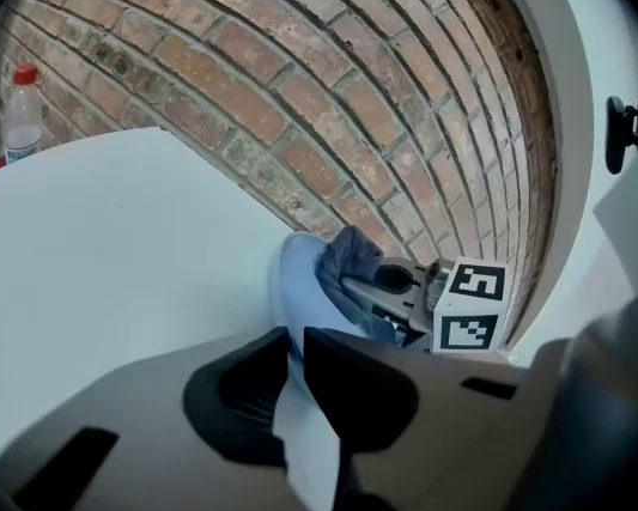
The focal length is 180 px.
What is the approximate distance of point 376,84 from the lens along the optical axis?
0.623 feet

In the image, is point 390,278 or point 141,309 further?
point 390,278

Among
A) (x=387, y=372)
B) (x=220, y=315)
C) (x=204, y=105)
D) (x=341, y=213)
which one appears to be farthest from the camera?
(x=341, y=213)

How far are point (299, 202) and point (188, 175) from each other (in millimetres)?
170

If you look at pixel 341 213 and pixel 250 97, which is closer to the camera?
pixel 250 97

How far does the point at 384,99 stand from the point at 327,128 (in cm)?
9.8

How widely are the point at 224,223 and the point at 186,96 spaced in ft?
0.67

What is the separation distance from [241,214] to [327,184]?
5.61 inches

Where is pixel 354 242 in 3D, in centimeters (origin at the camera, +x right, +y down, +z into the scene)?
(4.6, -1.7, 23.0)

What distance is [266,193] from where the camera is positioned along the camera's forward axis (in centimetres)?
26.7

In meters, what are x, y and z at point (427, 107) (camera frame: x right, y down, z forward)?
(0.179, -0.228, 0.213)

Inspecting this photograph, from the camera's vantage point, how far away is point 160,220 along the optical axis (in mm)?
114

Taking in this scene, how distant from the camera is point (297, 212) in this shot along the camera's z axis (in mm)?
296

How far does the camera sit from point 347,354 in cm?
7.4

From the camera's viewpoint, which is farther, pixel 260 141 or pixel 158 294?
pixel 260 141

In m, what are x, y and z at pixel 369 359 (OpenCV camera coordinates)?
(0.021, 0.042, 0.068)

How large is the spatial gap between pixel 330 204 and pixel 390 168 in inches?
4.57

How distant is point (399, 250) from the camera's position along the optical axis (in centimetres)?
38.3

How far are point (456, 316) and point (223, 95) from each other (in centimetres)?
37.4

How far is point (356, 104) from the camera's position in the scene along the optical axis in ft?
0.68

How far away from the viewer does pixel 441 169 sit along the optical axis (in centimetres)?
28.1

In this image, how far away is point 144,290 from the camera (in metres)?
0.08

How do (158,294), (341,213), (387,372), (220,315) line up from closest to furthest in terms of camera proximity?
(387,372)
(158,294)
(220,315)
(341,213)
